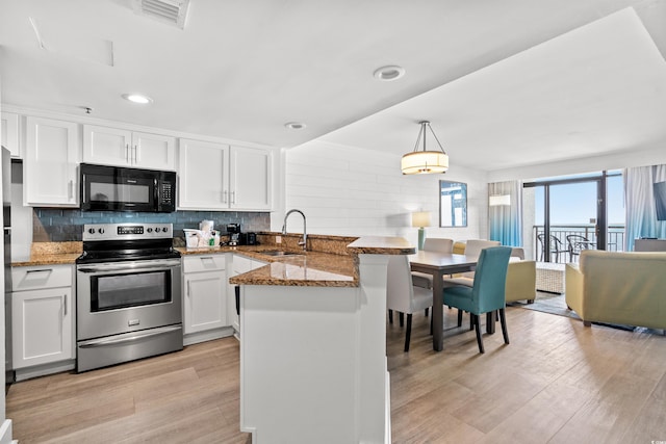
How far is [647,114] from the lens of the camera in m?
3.53

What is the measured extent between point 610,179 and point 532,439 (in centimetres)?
607

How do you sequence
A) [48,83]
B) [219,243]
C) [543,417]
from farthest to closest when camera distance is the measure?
1. [219,243]
2. [48,83]
3. [543,417]

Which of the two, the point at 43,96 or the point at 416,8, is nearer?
the point at 416,8

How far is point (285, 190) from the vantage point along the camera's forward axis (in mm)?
4156

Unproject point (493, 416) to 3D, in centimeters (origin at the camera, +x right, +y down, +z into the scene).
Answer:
(93, 113, 183)

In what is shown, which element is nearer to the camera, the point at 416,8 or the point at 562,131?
the point at 416,8

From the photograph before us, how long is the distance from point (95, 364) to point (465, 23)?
3355 millimetres

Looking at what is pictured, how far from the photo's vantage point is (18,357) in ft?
7.33

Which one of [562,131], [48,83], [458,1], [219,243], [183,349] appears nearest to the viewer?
[458,1]

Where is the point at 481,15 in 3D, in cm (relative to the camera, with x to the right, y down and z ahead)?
(68, -94, 145)

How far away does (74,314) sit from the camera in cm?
243

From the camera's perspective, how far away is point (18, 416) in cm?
186

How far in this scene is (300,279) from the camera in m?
1.46

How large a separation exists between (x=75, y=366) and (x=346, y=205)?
138 inches

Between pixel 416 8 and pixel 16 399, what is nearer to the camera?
pixel 416 8

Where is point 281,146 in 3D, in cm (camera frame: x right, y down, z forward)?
(-62, -91, 381)

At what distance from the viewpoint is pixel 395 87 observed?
2.20 m

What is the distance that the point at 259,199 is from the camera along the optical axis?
3727mm

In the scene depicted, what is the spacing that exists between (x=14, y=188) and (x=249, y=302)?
101 inches

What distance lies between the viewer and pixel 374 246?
1404 millimetres

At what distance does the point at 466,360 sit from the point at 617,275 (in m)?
2.00

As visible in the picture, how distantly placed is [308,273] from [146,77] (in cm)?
169
